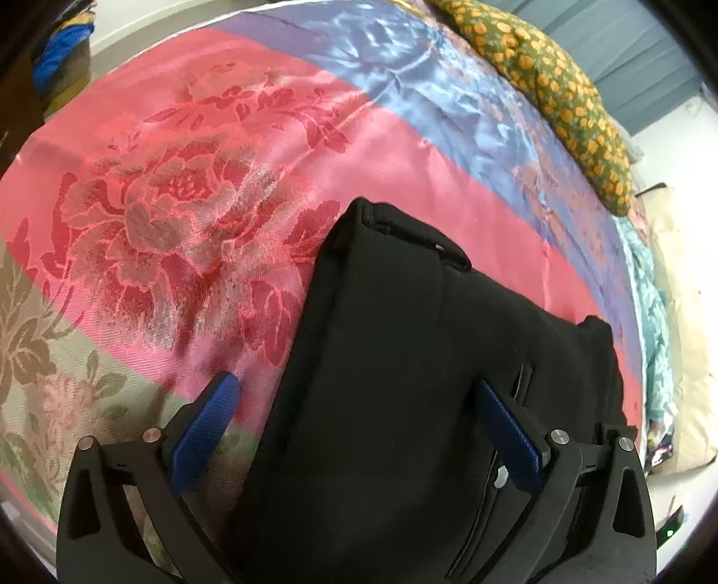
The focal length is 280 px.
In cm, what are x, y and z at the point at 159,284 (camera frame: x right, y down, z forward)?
(-7.5, -0.5, 8.6)

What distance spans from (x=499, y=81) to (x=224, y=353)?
0.792 meters

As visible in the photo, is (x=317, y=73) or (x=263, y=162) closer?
(x=263, y=162)

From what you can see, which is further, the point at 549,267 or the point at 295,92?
the point at 549,267

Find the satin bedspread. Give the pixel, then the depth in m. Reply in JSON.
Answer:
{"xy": [180, 202], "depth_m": 0.097}

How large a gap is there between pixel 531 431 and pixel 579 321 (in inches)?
10.95

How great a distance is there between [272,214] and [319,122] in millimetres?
81

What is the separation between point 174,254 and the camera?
0.298ft

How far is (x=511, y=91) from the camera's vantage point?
49.2cm

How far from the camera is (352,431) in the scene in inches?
3.24

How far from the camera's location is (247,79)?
134 millimetres

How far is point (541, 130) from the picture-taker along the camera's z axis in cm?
48.7

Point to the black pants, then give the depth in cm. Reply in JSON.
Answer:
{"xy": [404, 382], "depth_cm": 9.1}

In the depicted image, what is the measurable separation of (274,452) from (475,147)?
11.88 inches

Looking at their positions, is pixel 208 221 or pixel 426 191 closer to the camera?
pixel 208 221

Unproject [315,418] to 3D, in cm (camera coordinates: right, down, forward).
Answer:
(-1.3, 3.8, 8.1)

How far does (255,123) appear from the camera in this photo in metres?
0.126

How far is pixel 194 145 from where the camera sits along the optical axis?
10.6 cm

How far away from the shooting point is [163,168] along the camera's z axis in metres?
0.096
